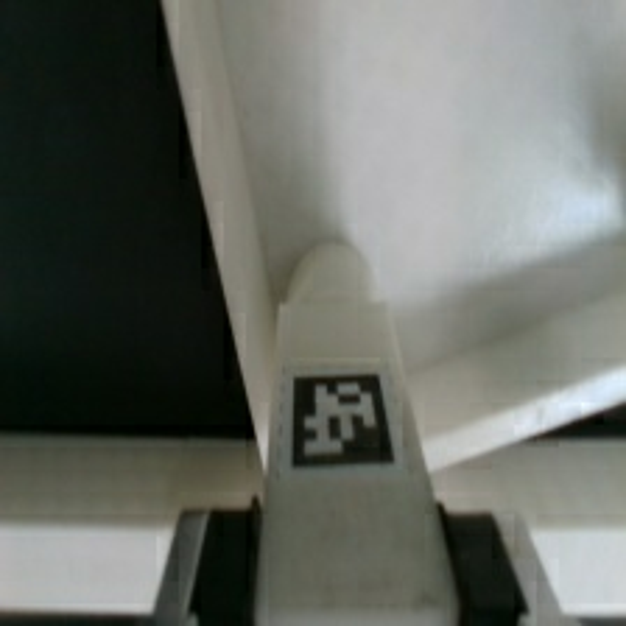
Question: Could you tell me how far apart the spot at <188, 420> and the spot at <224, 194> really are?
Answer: 66 millimetres

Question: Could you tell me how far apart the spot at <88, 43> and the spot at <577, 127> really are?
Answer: 155 millimetres

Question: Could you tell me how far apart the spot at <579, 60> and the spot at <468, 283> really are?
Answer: 50 millimetres

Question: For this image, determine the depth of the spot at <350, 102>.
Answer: 140 millimetres

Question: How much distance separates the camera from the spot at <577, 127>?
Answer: 139 millimetres

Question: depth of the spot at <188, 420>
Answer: 169 millimetres

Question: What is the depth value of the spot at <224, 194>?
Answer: 125 millimetres

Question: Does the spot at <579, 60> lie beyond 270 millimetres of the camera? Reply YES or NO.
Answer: NO

